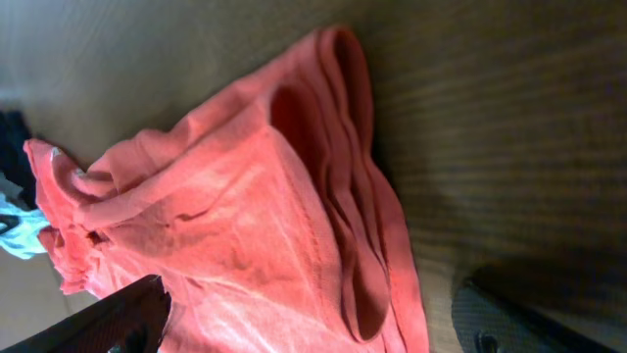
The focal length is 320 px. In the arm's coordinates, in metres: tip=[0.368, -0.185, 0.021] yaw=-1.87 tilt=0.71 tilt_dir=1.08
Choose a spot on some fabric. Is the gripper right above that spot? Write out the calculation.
Fabric: at (240, 204)
Spot straight below the gripper: (329, 277)
Error right in the image ≈ -0.066 m
Error up in the image ≈ 0.003 m
Image right, in the arm's axes = (cos(yaw), sin(yaw)) = (cos(-1.87), sin(-1.87)) = (-0.295, -0.956)
Image up, in the arm's axes = (-sin(yaw), cos(yaw)) = (0.956, -0.295)
Move = error right * image right + error up * image up = -0.066 * (-0.295, -0.956) + 0.003 * (0.956, -0.295) = (0.022, 0.062) m
Target = tip + move = (0.368, -0.185) + (0.022, 0.062) = (0.390, -0.123) m
Length of the move = sqrt(0.022^2 + 0.062^2) = 0.066 m
Lined up (within 0.02 m)? 0.066 >= 0.02, so no
